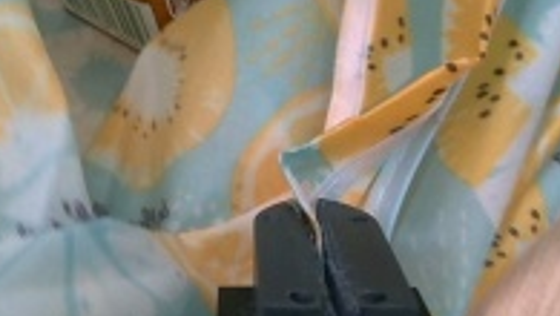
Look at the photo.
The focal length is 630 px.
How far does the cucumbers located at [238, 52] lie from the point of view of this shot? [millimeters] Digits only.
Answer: Cucumbers not visible
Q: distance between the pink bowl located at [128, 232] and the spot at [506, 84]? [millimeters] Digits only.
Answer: No pink bowl in this image
How far away does the fabric located at [354, 139] sit from the point where this was shot? [millimeters] Digits only.
Answer: 105
